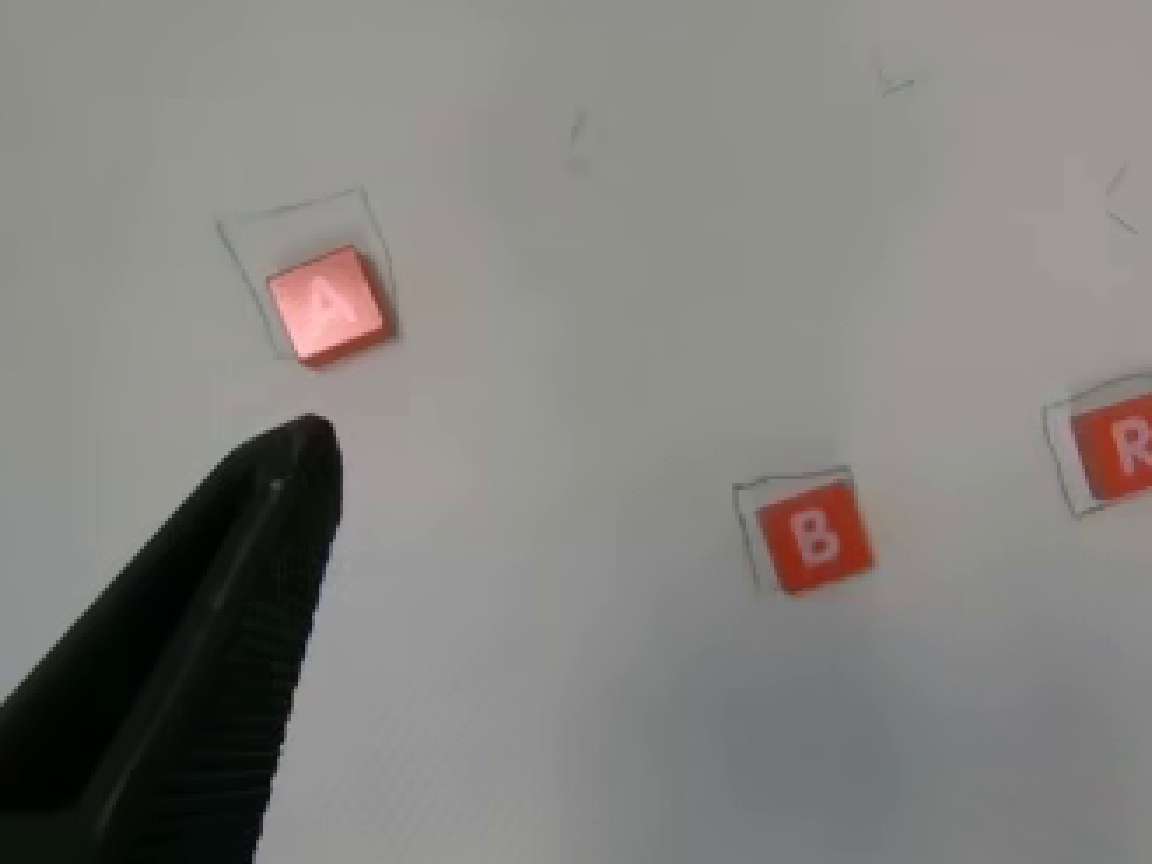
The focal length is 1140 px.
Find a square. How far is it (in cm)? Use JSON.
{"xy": [320, 292], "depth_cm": 35.7}
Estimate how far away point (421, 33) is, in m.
0.374
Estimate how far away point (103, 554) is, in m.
0.366
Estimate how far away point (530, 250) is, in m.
0.375
